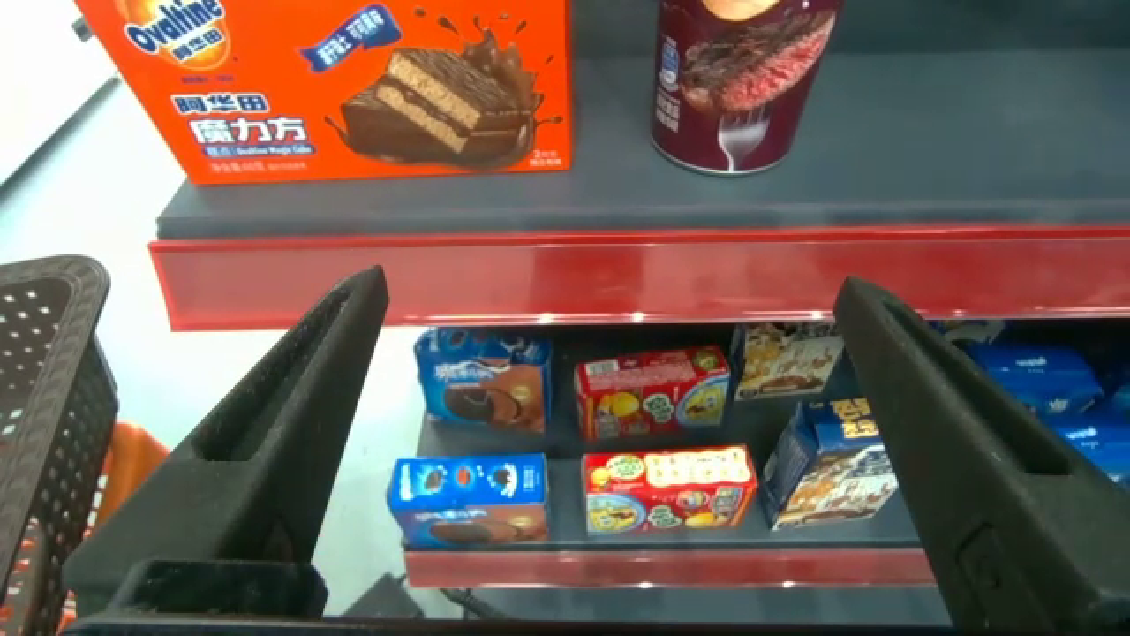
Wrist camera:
Relative to the black basket seen at 57,382, the dark blue cracker box seen at 465,500 in camera depth is farther.
Pushing the orange box seen at 295,89 to the dark blue cracker box seen at 465,500 moves it, in depth from the camera, farther
The side of the image the black basket seen at 57,382 must move toward to reach the dark blue cracker box seen at 465,500 is the right.
